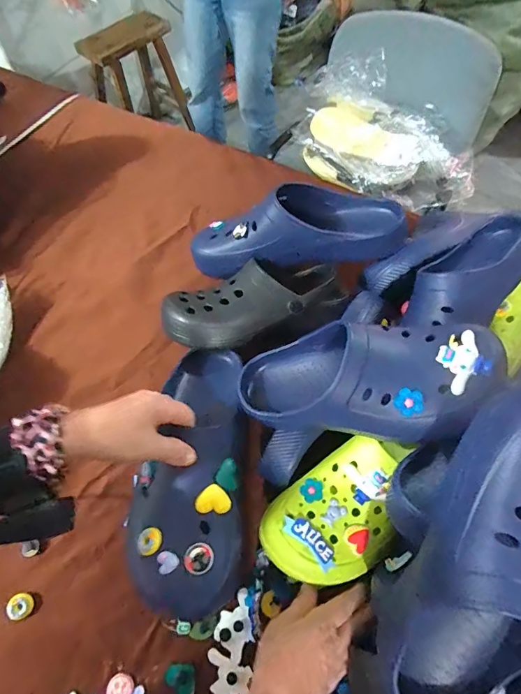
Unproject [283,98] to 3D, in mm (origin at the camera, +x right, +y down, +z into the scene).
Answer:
(116, -1277, 2081)

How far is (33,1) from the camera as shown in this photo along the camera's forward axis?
1.255 meters

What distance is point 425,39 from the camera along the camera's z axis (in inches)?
41.94

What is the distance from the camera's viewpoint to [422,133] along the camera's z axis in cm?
104.5

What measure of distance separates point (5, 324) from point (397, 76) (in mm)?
1175

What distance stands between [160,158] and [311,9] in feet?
4.745

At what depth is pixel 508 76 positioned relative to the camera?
150.2 cm

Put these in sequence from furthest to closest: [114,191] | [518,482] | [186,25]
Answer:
[186,25] > [114,191] > [518,482]

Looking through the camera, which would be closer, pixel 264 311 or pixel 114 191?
pixel 264 311

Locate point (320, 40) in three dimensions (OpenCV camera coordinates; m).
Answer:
(0.281, -1.426, 1.884)

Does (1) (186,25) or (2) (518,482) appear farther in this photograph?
(1) (186,25)

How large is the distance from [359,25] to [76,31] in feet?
2.995

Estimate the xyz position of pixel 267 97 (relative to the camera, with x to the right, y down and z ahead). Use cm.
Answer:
(2.7, -90.4, 146.9)

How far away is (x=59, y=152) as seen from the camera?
0.777 meters

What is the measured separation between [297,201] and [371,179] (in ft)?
1.657

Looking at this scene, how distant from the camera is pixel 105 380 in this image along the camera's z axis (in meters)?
0.579

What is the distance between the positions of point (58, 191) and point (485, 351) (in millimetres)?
736

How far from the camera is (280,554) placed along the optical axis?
0.413 m

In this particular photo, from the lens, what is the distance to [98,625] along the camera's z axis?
0.433 m

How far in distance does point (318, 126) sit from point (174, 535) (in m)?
1.114

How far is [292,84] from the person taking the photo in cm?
208.6

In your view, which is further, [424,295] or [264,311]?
[264,311]

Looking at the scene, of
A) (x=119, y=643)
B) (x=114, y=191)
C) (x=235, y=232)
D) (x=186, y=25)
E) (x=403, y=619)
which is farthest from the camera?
(x=186, y=25)
